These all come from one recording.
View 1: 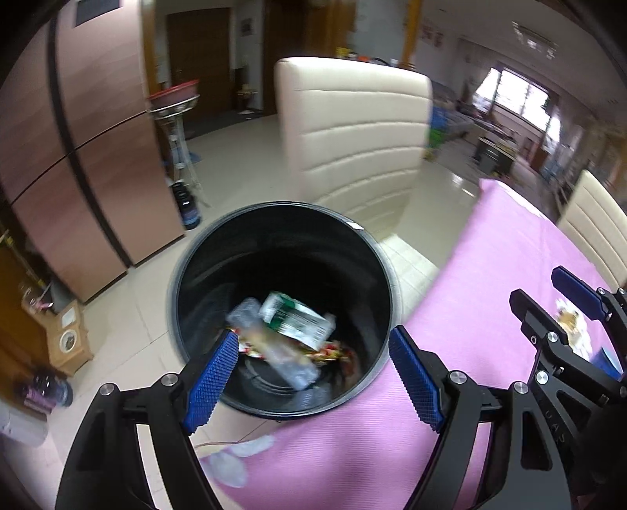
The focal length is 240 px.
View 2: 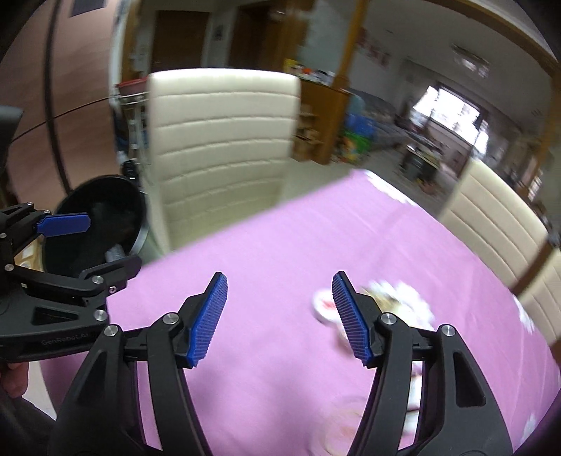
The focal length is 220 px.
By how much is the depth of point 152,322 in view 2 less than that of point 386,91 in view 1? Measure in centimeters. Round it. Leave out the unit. 18
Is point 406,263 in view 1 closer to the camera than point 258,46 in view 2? yes
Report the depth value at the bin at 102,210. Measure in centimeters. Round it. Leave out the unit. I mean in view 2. 31
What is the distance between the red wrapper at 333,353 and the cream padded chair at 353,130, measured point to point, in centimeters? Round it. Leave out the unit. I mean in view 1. 36
